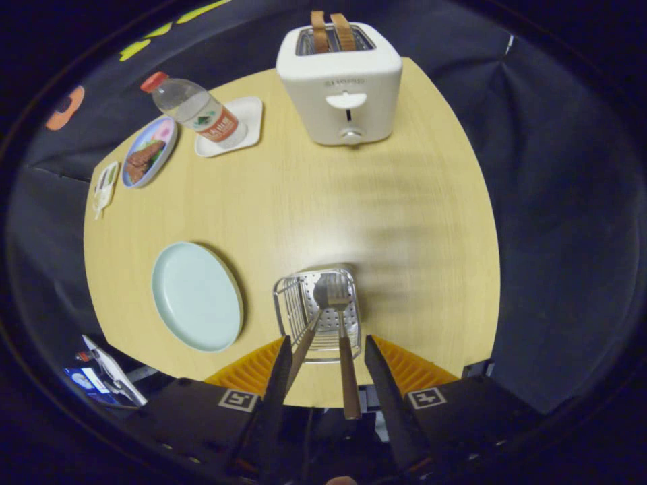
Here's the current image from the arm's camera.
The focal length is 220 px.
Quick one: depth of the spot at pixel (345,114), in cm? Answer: The camera is separated from the spot at pixel (345,114) by 20 centimetres.
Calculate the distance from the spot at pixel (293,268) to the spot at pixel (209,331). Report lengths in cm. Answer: The spot at pixel (293,268) and the spot at pixel (209,331) sit about 20 centimetres from each other.
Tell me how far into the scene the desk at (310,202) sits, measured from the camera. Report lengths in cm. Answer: In camera coordinates, the desk at (310,202) has a depth of 30 centimetres.
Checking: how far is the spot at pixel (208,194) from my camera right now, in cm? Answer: The spot at pixel (208,194) lies at roughly 32 centimetres from the camera.
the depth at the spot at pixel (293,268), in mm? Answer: Seen from the camera, the spot at pixel (293,268) lies at a depth of 292 millimetres.
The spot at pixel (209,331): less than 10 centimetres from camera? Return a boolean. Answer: false
